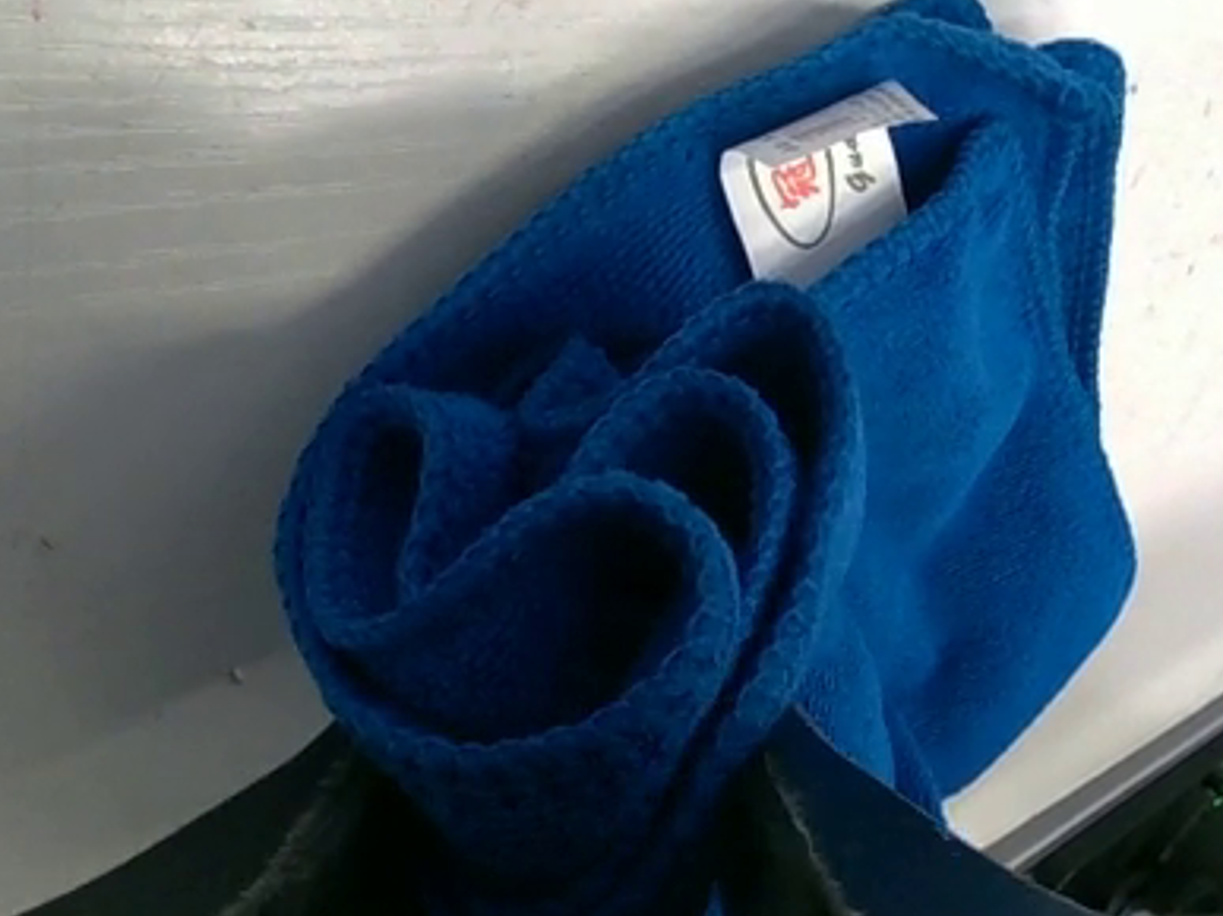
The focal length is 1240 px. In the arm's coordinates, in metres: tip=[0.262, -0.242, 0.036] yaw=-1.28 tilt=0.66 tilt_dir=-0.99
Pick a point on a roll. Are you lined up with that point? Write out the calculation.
Roll: at (570, 579)
Spot straight below the gripper: (465, 537)
Error right in the image ~ -0.013 m, after correcting for the viewing angle (in raw pixels, the point is right of the landing spot)
Error up in the image ~ 0.033 m, after correcting for the viewing angle (in raw pixels, the point is below the landing spot)
Image right, in the arm's axes = (cos(yaw), sin(yaw)) = (cos(-1.28), sin(-1.28)) = (0.287, -0.958)
Image up, in the arm's axes = (-sin(yaw), cos(yaw)) = (0.958, 0.287)
Move = error right * image right + error up * image up = -0.013 * (0.287, -0.958) + 0.033 * (0.958, 0.287) = (0.028, 0.022) m
Target = tip + move = (0.262, -0.242) + (0.028, 0.022) = (0.290, -0.220) m
Length of the move = sqrt(0.028**2 + 0.022**2) = 0.036 m
Lined up (within 0.02 m)? 0.036 >= 0.02, so no
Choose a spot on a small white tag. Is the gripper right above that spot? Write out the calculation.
Small white tag: at (820, 187)
Spot straight below the gripper: (465, 537)
Error right in the image ~ 0.043 m
Error up in the image ~ 0.046 m
Image right, in the arm's axes = (cos(yaw), sin(yaw)) = (cos(-1.28), sin(-1.28)) = (0.287, -0.958)
Image up, in the arm's axes = (-sin(yaw), cos(yaw)) = (0.958, 0.287)
Move = error right * image right + error up * image up = 0.043 * (0.287, -0.958) + 0.046 * (0.958, 0.287) = (0.056, -0.028) m
Target = tip + move = (0.262, -0.242) + (0.056, -0.028) = (0.318, -0.270) m
Length of the move = sqrt(0.056**2 + (-0.028)**2) = 0.063 m
Lined up (within 0.02 m)? 0.063 >= 0.02, so no
